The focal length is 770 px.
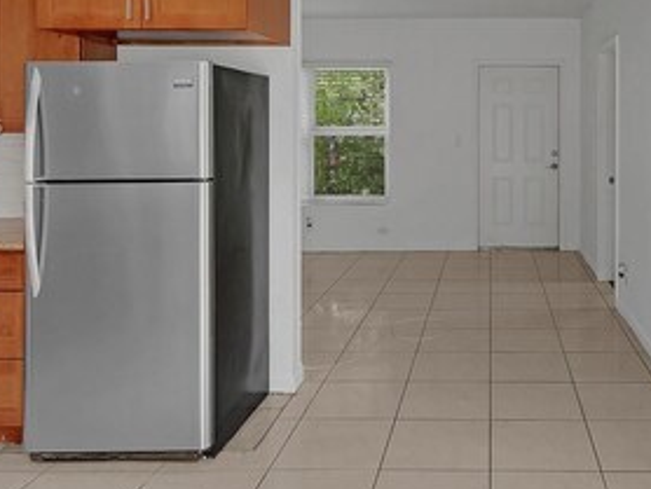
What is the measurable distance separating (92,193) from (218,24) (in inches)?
34.1

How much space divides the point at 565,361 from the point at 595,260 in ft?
7.93

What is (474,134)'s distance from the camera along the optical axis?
7764 mm

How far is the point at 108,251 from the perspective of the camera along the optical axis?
335 cm

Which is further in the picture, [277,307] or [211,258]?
[277,307]

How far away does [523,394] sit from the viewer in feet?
13.1

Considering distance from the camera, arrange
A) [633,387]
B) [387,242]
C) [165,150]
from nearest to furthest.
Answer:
1. [165,150]
2. [633,387]
3. [387,242]

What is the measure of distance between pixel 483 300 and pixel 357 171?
263 centimetres

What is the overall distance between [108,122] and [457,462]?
1981mm

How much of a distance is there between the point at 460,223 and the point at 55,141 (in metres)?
5.31

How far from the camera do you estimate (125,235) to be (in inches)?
131

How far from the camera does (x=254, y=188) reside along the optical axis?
3.87 m

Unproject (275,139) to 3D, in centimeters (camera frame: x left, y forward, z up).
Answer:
(24, 403, 55)

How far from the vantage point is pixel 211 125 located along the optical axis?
3282 mm

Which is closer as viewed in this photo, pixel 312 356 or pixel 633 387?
pixel 633 387

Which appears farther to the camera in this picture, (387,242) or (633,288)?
(387,242)

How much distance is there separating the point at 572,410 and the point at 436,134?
4.53 meters

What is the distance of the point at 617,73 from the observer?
5.19 m

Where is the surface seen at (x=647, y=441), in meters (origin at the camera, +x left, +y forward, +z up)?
(-1.41, 3.35, -0.85)

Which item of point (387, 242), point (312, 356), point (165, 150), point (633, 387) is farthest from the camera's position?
point (387, 242)

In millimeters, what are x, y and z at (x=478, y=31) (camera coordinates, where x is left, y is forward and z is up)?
(-1570, 7582, 2182)

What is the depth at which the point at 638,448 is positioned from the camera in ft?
10.8

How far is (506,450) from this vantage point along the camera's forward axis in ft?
11.0
